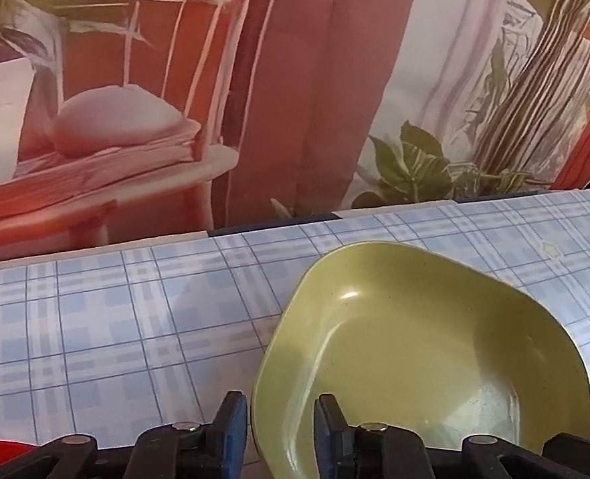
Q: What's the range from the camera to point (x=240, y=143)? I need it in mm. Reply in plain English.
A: 391 millimeters.
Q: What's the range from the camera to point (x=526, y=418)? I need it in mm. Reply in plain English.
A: 210 millimeters.
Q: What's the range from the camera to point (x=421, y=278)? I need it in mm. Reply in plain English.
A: 244 millimeters.
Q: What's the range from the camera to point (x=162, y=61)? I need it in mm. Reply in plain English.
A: 306 millimeters.
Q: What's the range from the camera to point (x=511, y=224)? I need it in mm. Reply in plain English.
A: 343 millimeters.
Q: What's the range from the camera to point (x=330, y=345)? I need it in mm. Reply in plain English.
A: 218 millimeters.
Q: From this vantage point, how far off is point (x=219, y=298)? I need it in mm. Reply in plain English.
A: Depth: 242 millimeters.
